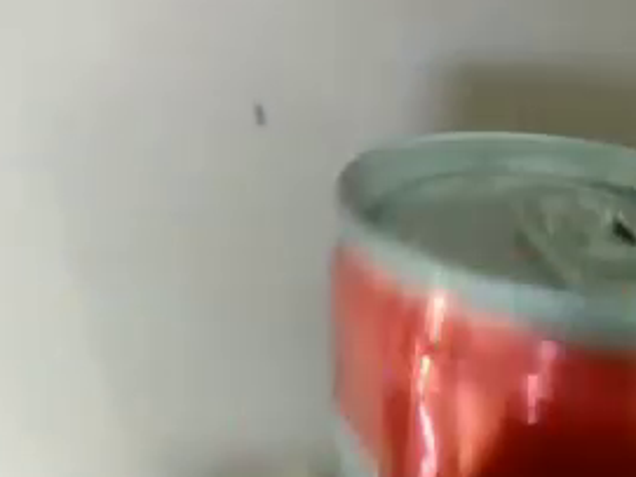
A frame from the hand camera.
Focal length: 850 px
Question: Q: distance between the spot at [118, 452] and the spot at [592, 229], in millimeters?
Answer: 100mm

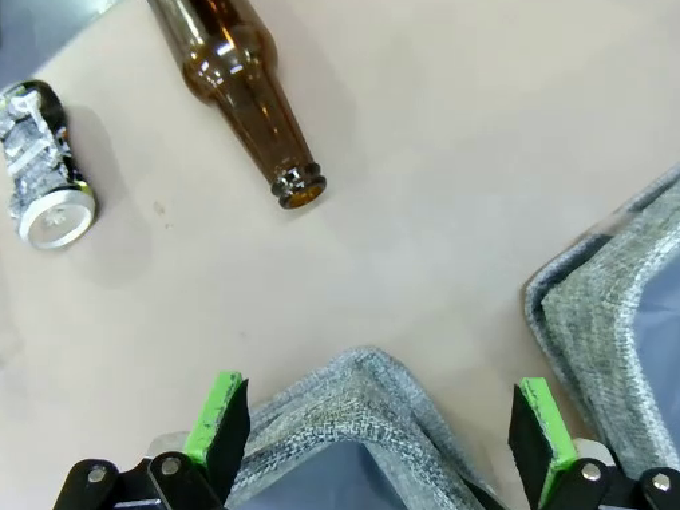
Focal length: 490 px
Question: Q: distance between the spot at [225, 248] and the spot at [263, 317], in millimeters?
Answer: 45mm

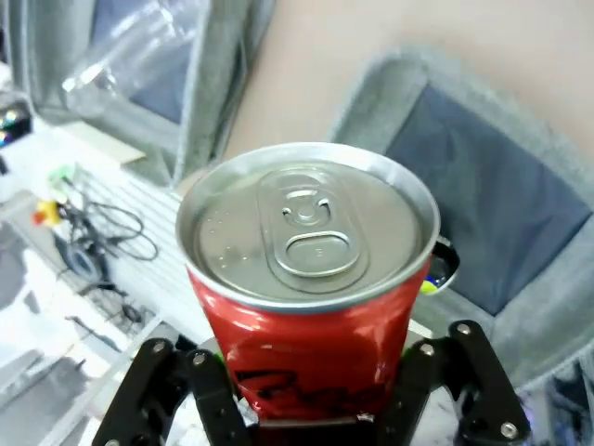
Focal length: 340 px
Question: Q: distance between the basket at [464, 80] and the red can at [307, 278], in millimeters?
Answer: 219mm

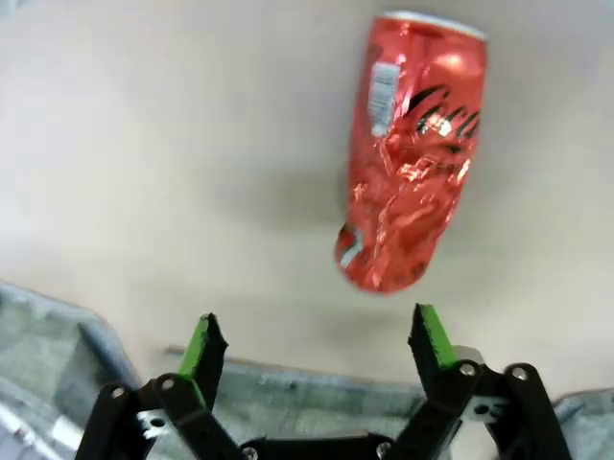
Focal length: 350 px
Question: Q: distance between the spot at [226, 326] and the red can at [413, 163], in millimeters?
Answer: 200mm

